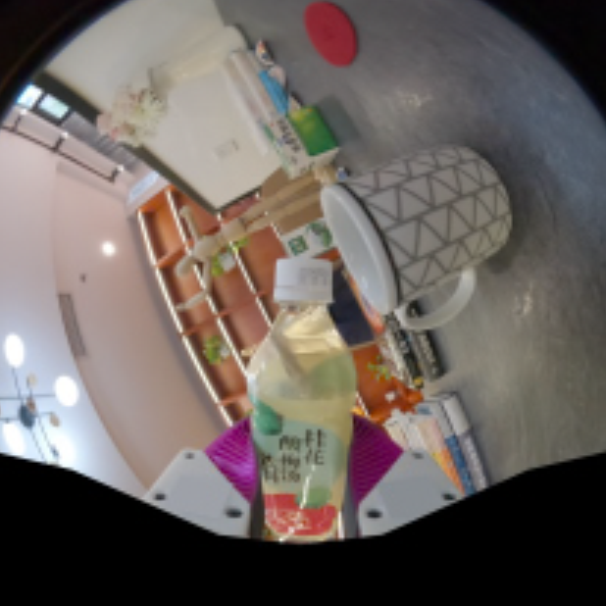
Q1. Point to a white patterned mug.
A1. (428, 219)

